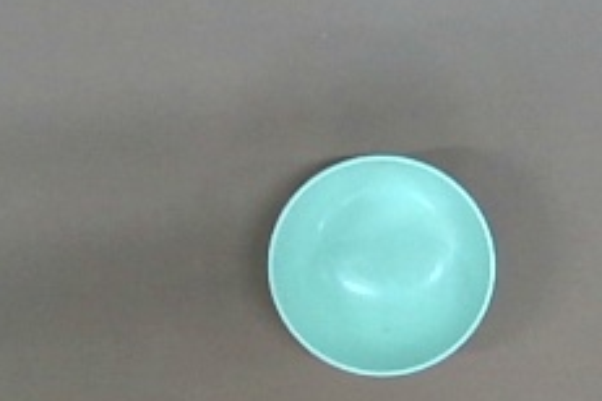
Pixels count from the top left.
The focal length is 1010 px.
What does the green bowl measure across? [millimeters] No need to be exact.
138
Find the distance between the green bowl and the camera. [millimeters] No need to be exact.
641
